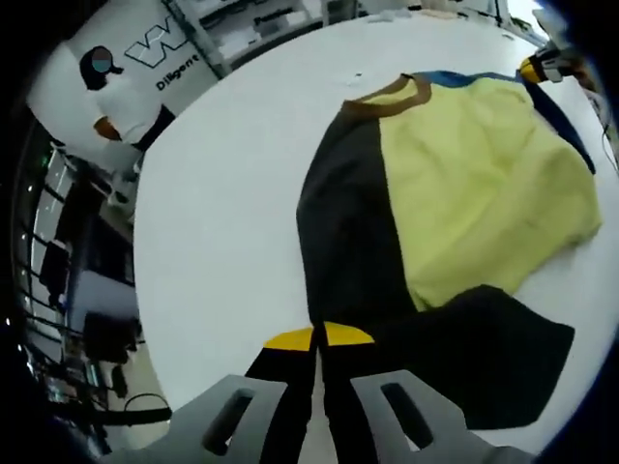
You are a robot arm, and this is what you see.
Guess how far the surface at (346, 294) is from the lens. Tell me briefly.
0.124 m from the camera.
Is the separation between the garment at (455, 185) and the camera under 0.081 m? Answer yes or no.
No.
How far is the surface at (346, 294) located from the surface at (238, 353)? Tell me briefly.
~0.103 m
